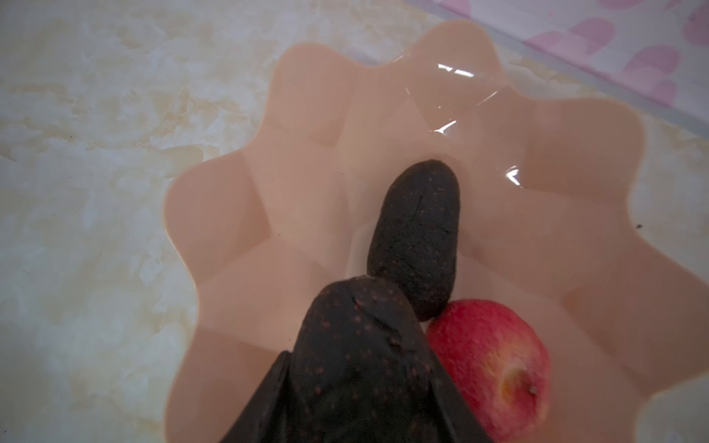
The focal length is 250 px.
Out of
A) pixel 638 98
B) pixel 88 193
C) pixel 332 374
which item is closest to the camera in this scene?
pixel 332 374

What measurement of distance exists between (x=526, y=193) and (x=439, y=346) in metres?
0.108

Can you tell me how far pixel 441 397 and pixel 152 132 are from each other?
255mm

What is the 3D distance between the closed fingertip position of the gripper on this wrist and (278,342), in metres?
0.063

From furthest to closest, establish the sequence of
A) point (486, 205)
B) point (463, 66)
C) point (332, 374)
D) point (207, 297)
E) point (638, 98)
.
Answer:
point (638, 98) → point (486, 205) → point (463, 66) → point (207, 297) → point (332, 374)

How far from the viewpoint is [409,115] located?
16.4 centimetres

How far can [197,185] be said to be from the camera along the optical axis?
0.123 meters

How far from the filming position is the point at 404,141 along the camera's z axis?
0.556 ft

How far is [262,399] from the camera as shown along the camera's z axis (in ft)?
0.197

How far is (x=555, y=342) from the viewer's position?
13.9 centimetres

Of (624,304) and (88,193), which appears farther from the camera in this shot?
(88,193)

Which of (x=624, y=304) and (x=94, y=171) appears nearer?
(x=624, y=304)

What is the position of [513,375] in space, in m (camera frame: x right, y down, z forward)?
(0.068, 0.061, 0.105)

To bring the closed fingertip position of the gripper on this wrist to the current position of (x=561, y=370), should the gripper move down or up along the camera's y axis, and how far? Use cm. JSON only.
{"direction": "down", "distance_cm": 2.4}

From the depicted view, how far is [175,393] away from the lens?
0.335ft

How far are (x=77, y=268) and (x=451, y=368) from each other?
0.826ft

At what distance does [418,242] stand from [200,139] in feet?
0.611

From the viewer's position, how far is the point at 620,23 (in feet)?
0.655

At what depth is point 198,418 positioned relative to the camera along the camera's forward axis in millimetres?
102

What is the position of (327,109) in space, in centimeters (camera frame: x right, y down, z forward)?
(-1.5, -6.5, 15.5)

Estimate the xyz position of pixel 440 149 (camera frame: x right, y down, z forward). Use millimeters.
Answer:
(60, -46, 170)

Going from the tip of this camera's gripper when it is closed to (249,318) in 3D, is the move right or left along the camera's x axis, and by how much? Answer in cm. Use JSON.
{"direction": "left", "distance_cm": 5.4}

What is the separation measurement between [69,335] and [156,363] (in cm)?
6.4

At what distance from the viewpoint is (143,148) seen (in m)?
0.198

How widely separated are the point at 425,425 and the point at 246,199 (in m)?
0.126

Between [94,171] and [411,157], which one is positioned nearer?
[411,157]

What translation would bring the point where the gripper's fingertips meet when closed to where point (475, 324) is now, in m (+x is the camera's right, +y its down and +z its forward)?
(0.058, -0.006, 0.020)
